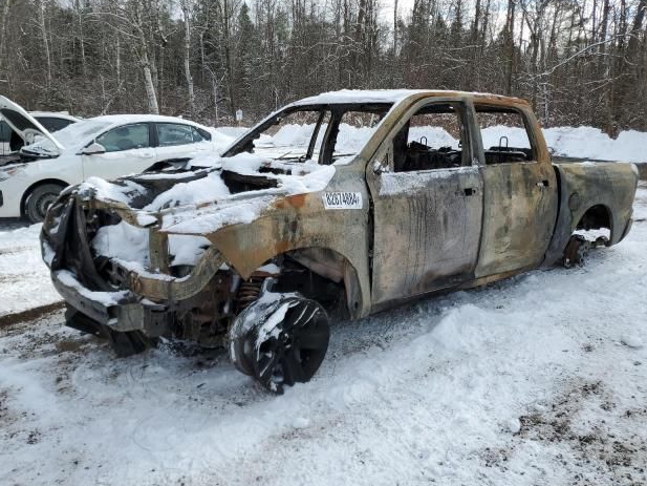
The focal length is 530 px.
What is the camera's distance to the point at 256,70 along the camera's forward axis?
3687cm

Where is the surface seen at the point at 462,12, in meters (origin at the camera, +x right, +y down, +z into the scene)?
(8.25, -13.64, 31.48)

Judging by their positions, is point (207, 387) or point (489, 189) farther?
point (489, 189)

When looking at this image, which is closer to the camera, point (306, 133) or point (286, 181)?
point (286, 181)

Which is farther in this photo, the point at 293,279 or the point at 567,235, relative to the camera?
the point at 567,235

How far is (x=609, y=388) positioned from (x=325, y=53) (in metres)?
29.4

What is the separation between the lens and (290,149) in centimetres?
520

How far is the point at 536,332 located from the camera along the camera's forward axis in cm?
413

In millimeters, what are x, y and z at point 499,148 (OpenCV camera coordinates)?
(1789, -958, 5407)

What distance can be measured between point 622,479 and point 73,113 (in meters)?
33.9

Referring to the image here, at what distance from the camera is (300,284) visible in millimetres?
3740

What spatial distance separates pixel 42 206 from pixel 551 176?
22.4 feet

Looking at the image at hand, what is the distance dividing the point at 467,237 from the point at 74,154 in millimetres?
6183

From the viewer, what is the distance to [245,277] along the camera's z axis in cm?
296

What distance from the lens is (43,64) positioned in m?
34.9

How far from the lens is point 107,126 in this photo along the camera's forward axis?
8237mm

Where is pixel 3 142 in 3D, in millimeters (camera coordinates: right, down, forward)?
(-5823, -1834, 9762)

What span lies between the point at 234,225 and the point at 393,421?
55.5 inches

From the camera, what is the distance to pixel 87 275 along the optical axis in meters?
3.50

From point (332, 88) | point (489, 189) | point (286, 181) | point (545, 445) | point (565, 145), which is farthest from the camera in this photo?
point (332, 88)

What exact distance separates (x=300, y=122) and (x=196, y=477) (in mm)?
5241

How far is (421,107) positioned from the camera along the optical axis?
160 inches

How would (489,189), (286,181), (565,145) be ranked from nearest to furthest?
(286,181) → (489,189) → (565,145)
